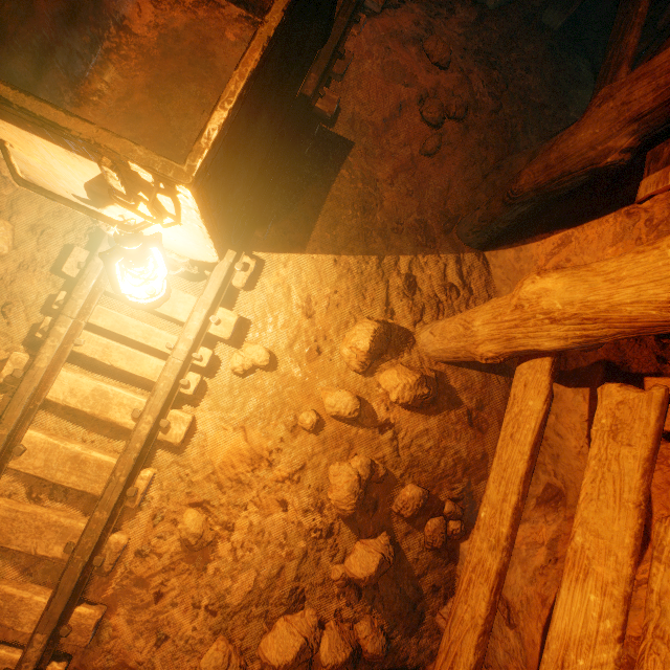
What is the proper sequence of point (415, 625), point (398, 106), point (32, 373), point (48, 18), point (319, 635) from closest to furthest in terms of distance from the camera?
point (48, 18) → point (32, 373) → point (319, 635) → point (415, 625) → point (398, 106)

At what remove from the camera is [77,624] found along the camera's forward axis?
2.02 m

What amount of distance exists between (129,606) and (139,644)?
235mm

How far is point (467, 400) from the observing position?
104 inches

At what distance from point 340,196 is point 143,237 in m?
1.70

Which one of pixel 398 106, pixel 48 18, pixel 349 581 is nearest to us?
pixel 48 18

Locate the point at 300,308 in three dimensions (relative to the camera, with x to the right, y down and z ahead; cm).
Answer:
(-27, -21, 262)

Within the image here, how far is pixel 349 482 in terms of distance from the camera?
7.85 ft

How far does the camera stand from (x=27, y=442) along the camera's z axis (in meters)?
2.08

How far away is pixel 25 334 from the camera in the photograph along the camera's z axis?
7.53 feet

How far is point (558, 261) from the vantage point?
2.50 m

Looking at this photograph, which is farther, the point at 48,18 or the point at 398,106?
the point at 398,106

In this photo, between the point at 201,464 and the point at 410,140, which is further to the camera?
the point at 410,140

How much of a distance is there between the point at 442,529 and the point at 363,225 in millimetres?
2488

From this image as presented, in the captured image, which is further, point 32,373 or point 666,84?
point 32,373

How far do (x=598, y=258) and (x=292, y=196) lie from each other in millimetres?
2207

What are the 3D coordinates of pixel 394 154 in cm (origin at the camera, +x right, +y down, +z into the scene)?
(53, -162, 301)

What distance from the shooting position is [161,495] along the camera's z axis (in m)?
2.23

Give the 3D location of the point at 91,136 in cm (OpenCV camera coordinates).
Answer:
(-72, -59, 99)

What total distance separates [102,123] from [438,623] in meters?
3.89

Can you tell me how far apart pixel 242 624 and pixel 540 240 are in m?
3.43

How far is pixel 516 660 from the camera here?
200 centimetres

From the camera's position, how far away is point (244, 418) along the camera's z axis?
2477 millimetres
